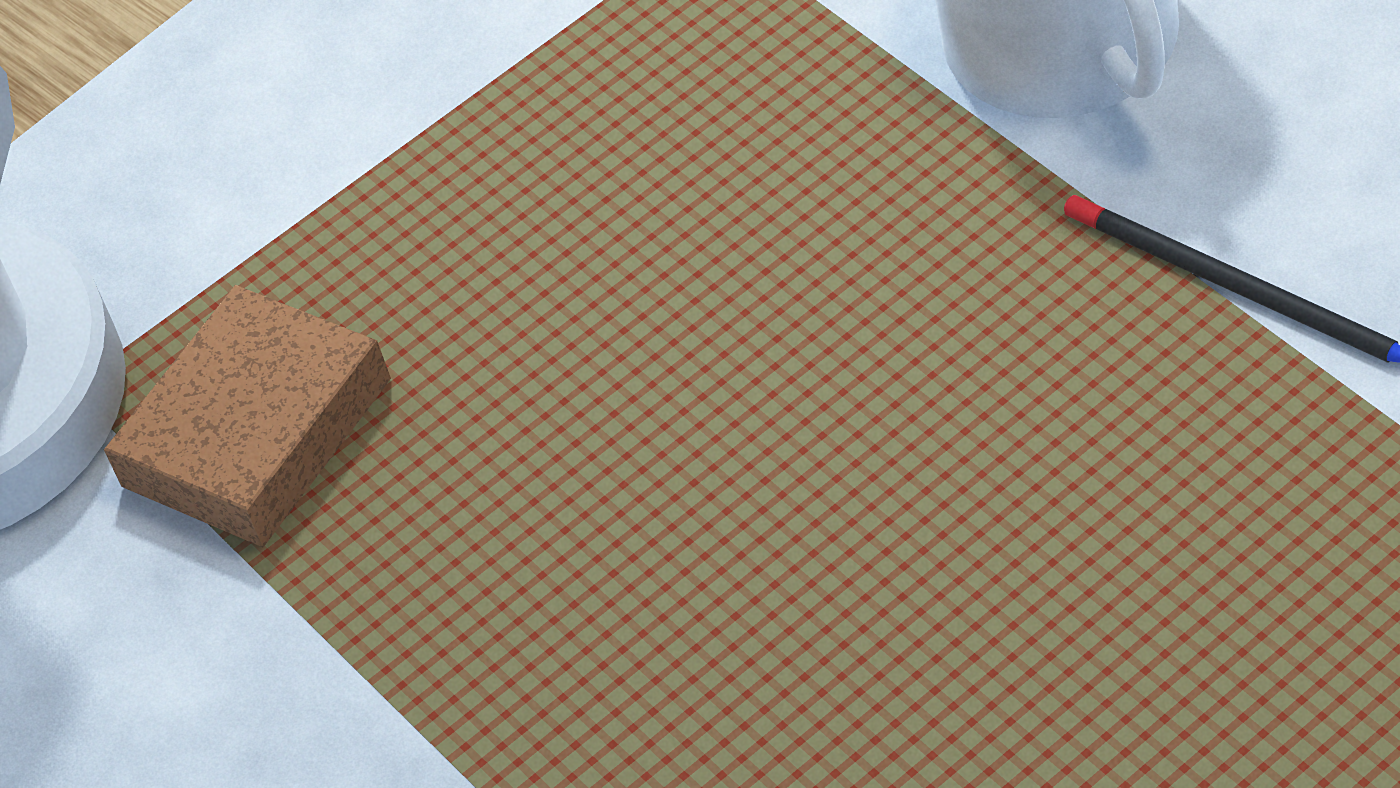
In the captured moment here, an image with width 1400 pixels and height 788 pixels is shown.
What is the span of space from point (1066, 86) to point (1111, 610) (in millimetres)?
226

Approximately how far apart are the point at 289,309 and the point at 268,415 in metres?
0.05

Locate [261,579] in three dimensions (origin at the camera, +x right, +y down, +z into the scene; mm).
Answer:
(-156, 66, 1301)

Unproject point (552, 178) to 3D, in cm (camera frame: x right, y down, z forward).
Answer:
(-5.6, -8.2, 139.6)

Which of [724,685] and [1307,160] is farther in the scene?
[1307,160]

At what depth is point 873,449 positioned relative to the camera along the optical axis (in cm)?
129.3

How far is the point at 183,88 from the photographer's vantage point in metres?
1.46

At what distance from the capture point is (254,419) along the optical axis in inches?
51.74

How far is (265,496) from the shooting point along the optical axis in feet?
4.26

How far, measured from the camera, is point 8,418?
51.93 inches

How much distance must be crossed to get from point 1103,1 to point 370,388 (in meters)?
0.30

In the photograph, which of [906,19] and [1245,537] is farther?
[906,19]

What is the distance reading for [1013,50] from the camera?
135.1 centimetres

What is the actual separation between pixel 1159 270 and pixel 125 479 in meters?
0.38

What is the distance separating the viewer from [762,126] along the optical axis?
1.40m

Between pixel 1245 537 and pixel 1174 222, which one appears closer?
pixel 1245 537

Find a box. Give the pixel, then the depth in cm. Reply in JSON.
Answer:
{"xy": [248, 415], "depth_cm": 131.6}

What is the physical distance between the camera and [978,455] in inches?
50.55
